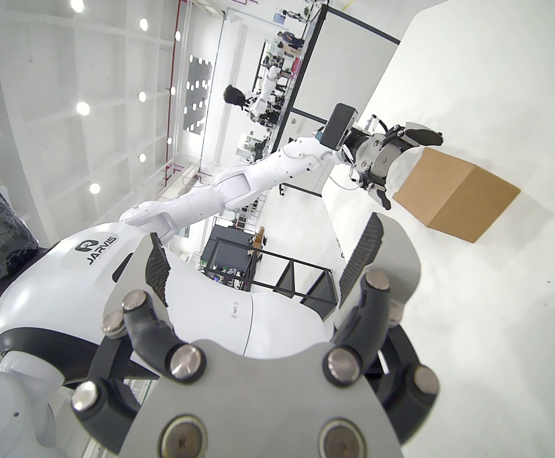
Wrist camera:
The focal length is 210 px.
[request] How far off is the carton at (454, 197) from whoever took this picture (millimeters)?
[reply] 225 millimeters.
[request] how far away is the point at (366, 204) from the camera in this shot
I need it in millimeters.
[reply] 520 millimeters.
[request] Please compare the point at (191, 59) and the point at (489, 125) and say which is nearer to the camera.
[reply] The point at (489, 125).
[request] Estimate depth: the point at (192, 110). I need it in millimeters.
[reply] 5985 millimeters.
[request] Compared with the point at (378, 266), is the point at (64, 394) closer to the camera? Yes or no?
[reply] No.
